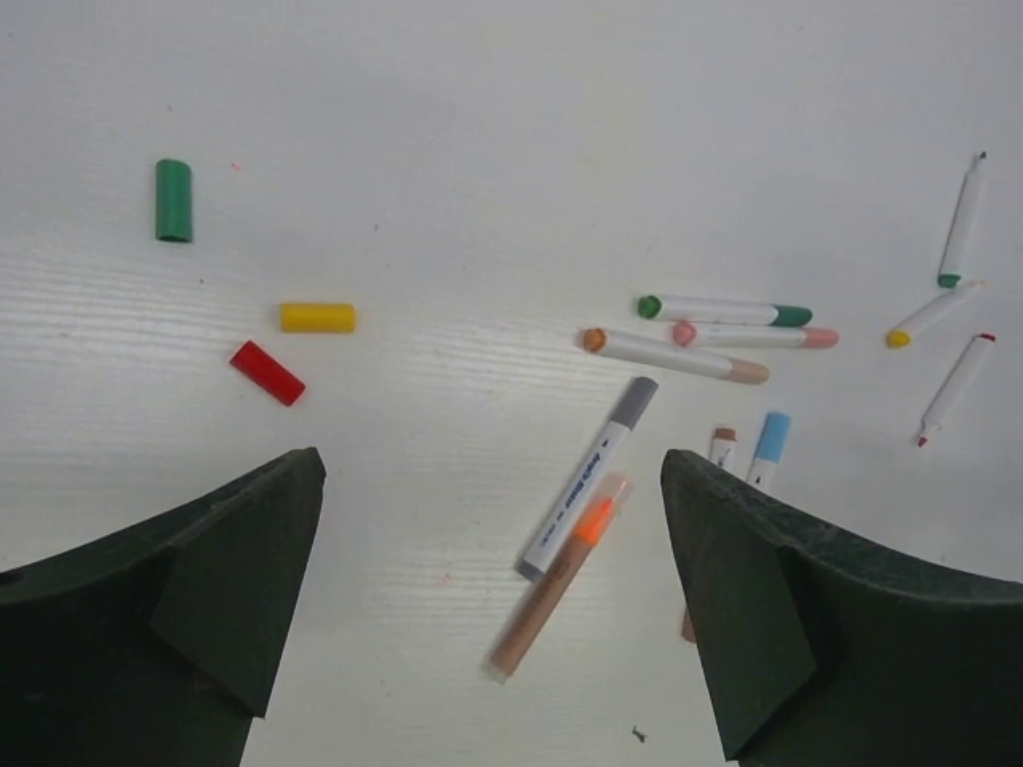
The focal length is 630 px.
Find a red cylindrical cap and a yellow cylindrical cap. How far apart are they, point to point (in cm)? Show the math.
Red cylindrical cap: at (264, 371), depth: about 25.7 cm
Yellow cylindrical cap: at (299, 318), depth: about 26.1 cm
Gap in the image plane: about 2.6 cm
Depth gap = 26.1 - 25.7 = 0.4 cm
Distance = sqrt(gap in the image plane^2 + depth gap^2) = sqrt(2.6^2 + 0.4^2) = 2.6 cm
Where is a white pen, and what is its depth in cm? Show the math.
Position in the image: (581, 488)
Edge pixels: (527, 575), (649, 379)
Apparent size = sqrt((649 - 527)^2 + (575 - 379)^2) = 231 px
Real size: about 12.0 cm
Distance = focal length * real size / apparent size = 630 * 12.0 / 231 = 32.7 cm
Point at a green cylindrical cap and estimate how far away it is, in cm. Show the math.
Position in the image: (171, 171)
Edge pixels: (174, 160), (174, 242)
Apparent size = 242 - 160 = 82 px
Real size: about 3.2 cm
Distance = focal length * real size / apparent size = 630 * 3.2 / 82 = 24.6 cm
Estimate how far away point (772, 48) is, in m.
0.381
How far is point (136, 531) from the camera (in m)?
0.094
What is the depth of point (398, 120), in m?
0.286
